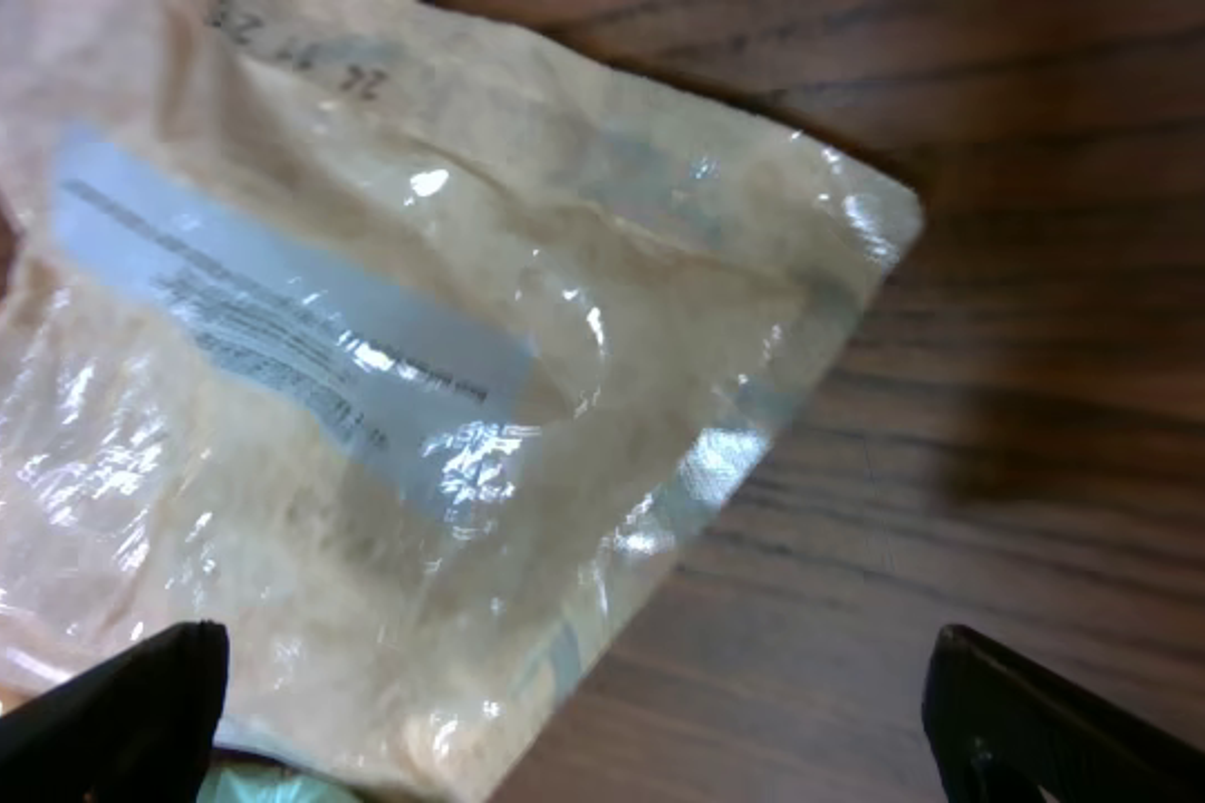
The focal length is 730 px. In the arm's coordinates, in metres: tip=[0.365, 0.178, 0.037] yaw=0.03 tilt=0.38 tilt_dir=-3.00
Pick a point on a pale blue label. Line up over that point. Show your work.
Pale blue label: at (407, 375)
Spot straight below the gripper: (657, 498)
Gap right in the image ≈ -0.045 m
Gap up in the image ≈ 0.019 m
Image right, in the arm's axes = (cos(yaw), sin(yaw)) = (cos(0.03), sin(0.03)) = (1.000, 0.030)
Image up, in the arm's axes = (-sin(yaw), cos(yaw)) = (-0.030, 1.000)
Move = gap right × image right + gap up × image up = -0.045 × (1.000, 0.030) + 0.019 × (-0.030, 1.000) = (-0.046, 0.018) m
Target = tip + move = (0.365, 0.178) + (-0.046, 0.018) = (0.319, 0.196) m
Length of the move = √((-0.046)² + 0.018²) = 0.049 m
Lined up already (within 0.02 m)? 0.049 ≥ 0.02, so no
